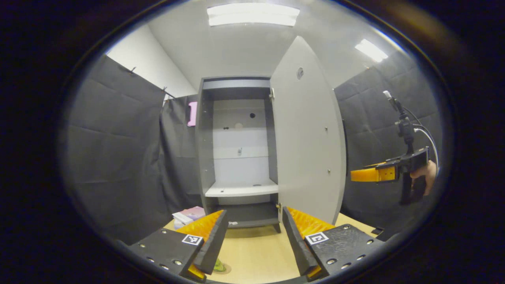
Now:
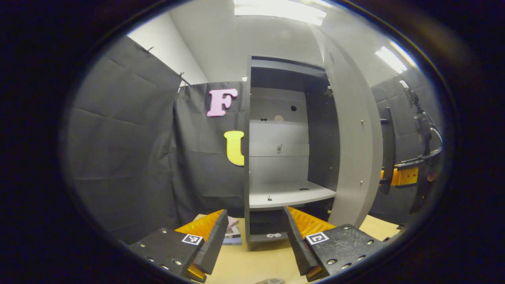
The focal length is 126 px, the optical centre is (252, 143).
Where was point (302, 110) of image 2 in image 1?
[261, 116]
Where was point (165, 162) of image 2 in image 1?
[156, 167]
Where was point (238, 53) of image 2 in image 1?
[218, 61]
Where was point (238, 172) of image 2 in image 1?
hidden
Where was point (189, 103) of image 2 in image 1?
[172, 115]
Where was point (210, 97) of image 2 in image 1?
[190, 108]
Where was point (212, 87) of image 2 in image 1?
[191, 100]
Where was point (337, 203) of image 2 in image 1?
[281, 197]
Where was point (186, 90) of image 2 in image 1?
[169, 104]
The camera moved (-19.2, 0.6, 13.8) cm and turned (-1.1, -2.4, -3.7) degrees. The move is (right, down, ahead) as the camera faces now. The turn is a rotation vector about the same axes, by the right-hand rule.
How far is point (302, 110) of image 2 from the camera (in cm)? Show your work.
Match in image 1: (261, 116)
Lens distortion: too large to triangulate
Depth ≈ 68.3 cm
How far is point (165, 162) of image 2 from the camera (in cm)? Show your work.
Match in image 1: (156, 167)
Lens distortion: too large to triangulate
Depth ≈ 76.8 cm
